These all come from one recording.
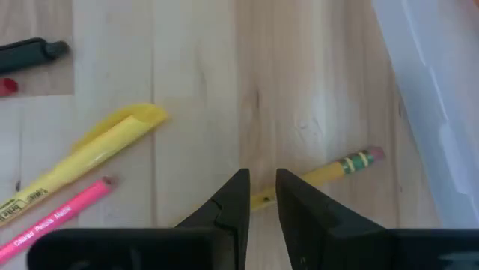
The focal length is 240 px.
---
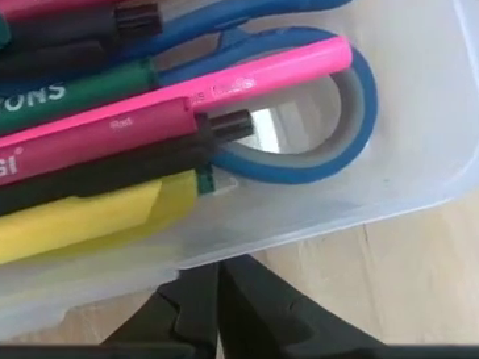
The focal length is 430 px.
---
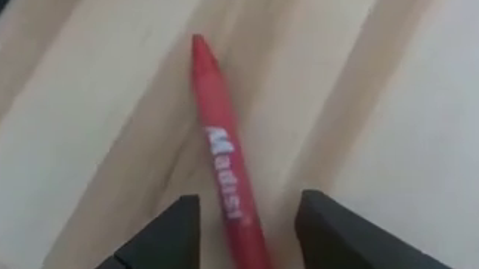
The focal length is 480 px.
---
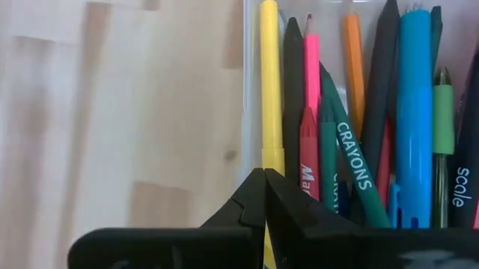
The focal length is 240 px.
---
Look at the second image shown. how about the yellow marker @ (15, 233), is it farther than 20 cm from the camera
No
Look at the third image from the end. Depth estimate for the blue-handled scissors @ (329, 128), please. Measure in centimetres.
The blue-handled scissors @ (329, 128) sits about 11.7 cm away.
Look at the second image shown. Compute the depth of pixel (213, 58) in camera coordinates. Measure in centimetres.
The camera is 9.6 cm from pixel (213, 58).
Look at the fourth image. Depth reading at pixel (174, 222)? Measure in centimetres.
It's roughly 14.6 cm from the lens.
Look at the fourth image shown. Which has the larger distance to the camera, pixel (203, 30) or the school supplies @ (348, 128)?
Probably pixel (203, 30).
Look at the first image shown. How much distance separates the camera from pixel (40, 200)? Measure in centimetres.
That's 12.5 cm.
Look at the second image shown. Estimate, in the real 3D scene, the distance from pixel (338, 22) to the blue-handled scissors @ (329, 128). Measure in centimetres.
Straight line: 2.8 cm.
